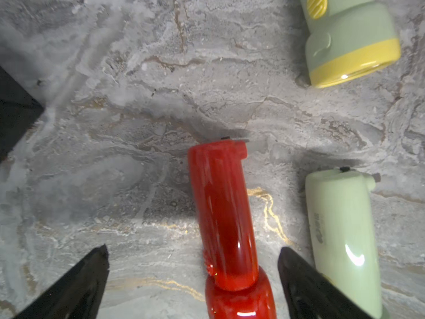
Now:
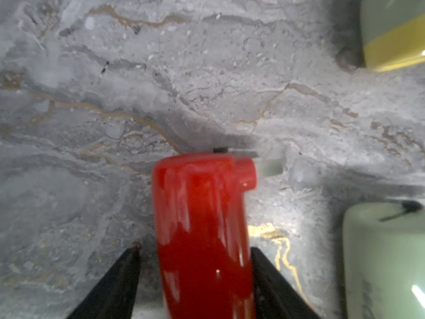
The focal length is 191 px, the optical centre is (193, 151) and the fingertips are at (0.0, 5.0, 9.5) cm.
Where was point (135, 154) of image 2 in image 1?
[172, 145]
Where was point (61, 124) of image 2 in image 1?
[127, 128]
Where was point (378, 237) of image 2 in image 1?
[320, 183]
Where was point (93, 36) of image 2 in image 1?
[146, 74]
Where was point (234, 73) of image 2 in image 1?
[232, 92]
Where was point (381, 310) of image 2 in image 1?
[324, 228]
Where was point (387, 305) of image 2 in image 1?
[327, 223]
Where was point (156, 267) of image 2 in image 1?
[187, 217]
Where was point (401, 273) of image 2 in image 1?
[333, 203]
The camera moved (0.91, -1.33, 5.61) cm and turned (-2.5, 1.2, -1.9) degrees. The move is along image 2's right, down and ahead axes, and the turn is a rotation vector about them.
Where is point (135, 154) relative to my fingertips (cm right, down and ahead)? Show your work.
Match in image 1: (172, 145)
Lens distortion: small
Corrected for the turn = (172, 145) rotated by (2.5, -1.2, 1.9) degrees = (168, 136)
Parallax in x = 168 - 135 = 33 px
Pixels from centre = 168 - 193 = -25 px
Depth = (focal length * move right - pixels from centre * move ahead) / parallax = (191 * 0.91 - (-25) * 5.61) / 33 = (173.81 - (-140.25)) / 33 = 314.06 / 33 = 9.5 cm
Right of the camera = (x - centre x) * depth / focal length = (135 - 193) * 9.5 / 191 = -2.9 cm
Down from the camera = (y - centre y) * depth / focal length = (154 - 151) * 9.5 / 191 = 0.1 cm
From the fingertips = (right, down, depth) - fingertips = (-2.9, 0.1, 9.5) - (0.0, 5.0, 9.5) = (-2.9, -4.9, 0.0) cm
Between the fingers? no
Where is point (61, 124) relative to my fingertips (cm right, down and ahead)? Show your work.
Match in image 1: (127, 128)
Lens distortion: small
Corrected for the turn = (127, 128) rotated by (2.5, -1.2, 1.9) degrees = (123, 117)
Parallax in x = 123 - 61 = 62 px
Pixels from centre = 123 - 193 = -70 px
Depth = (focal length * move right - pixels from centre * move ahead) / parallax = (191 * 0.91 - (-70) * 5.61) / 62 = (173.81 - (-392.7)) / 62 = 566.51 / 62 = 9.1 cm
Right of the camera = (x - centre x) * depth / focal length = (61 - 193) * 9.1 / 191 = -6.3 cm
Down from the camera = (y - centre y) * depth / focal length = (124 - 151) * 9.1 / 191 = -1.3 cm
From the fingertips = (right, down, depth) - fingertips = (-6.3, -1.3, 9.1) - (0.0, 5.0, 9.5) = (-6.3, -6.3, -0.4) cm
Between the fingers? no
